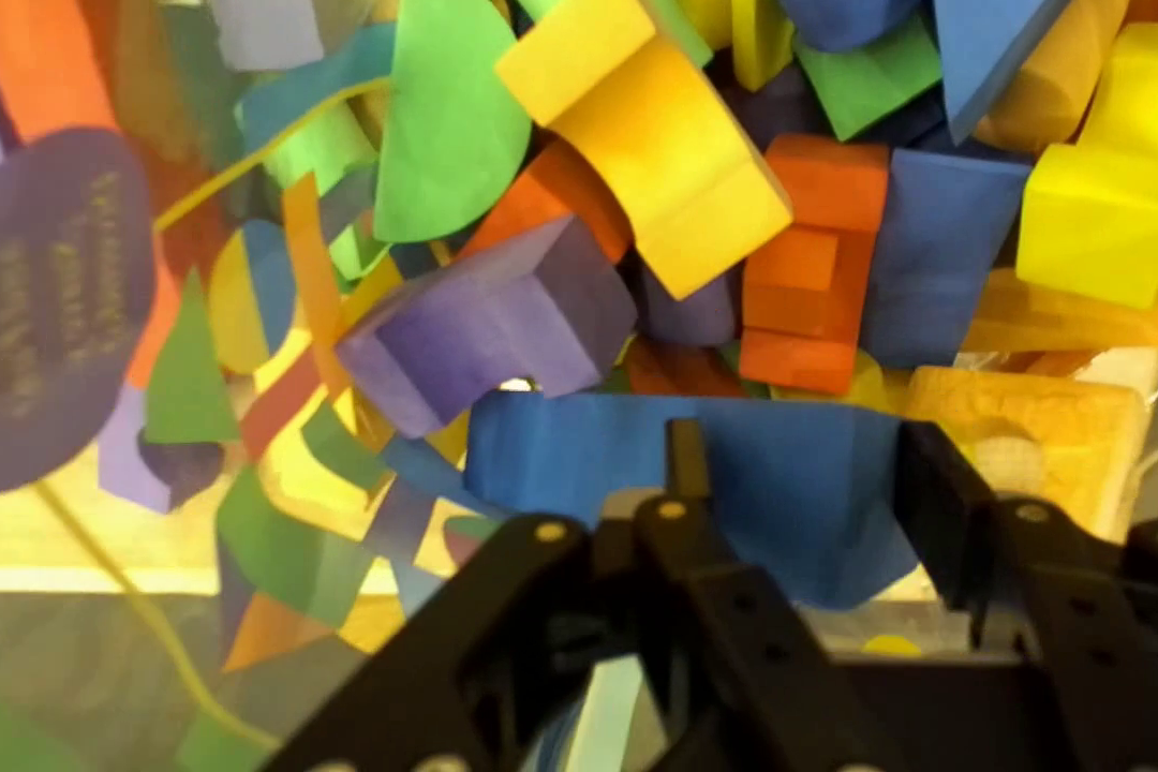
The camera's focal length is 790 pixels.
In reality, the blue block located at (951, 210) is 0.033 m wide.
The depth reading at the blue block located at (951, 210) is 0.222 m.
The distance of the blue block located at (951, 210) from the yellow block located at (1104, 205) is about 0.039 m.
